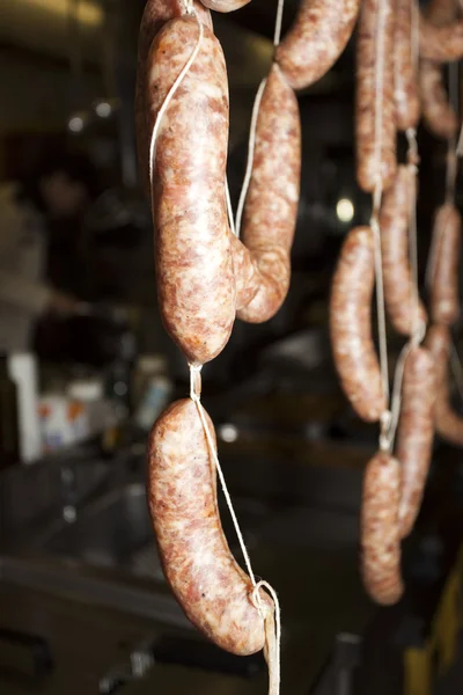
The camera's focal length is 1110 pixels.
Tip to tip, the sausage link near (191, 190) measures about 14.0 cm.
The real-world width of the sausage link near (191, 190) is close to 2.8 cm.
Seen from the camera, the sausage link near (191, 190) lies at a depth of 44.4 cm.
